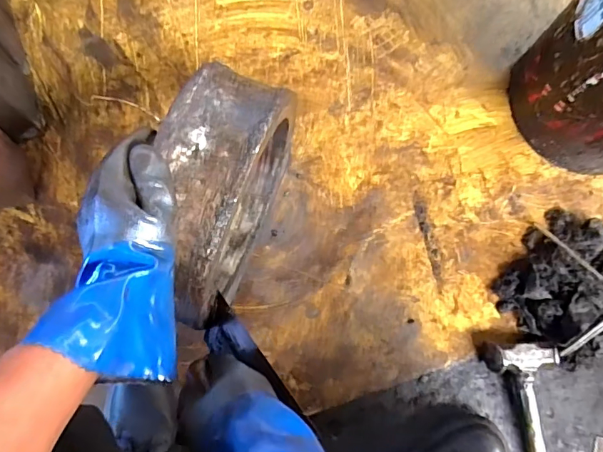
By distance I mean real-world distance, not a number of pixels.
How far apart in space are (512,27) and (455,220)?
0.374 metres

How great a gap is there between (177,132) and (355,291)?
40.2cm

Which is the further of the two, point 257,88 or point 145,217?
point 257,88

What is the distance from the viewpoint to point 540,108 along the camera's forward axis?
69.6cm

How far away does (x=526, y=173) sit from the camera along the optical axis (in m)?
0.753

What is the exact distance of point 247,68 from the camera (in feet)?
2.472

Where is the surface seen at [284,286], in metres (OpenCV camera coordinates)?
(-0.028, 0.096, 0.689)

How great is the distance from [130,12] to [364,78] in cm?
42.7

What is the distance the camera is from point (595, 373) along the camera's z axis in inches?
27.63

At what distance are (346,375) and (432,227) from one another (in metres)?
0.273

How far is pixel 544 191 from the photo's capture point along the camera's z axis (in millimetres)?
750

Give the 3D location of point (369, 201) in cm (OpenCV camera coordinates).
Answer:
(11.0, -4.0, 72.4)

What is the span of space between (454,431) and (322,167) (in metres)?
0.436

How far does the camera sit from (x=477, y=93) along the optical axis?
78.1 cm

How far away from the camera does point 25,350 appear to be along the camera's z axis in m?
0.282

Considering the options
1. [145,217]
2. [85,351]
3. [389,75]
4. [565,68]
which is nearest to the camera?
[85,351]

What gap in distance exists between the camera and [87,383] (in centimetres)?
31.1

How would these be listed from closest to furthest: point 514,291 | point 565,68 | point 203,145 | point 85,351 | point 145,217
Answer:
point 85,351 → point 145,217 → point 203,145 → point 565,68 → point 514,291

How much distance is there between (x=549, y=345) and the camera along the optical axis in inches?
26.48

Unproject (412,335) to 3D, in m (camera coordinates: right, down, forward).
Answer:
(0.171, 0.169, 0.690)

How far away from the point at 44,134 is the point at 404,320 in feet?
2.176

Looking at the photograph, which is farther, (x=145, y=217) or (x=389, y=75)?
(x=389, y=75)

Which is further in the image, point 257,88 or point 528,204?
point 528,204
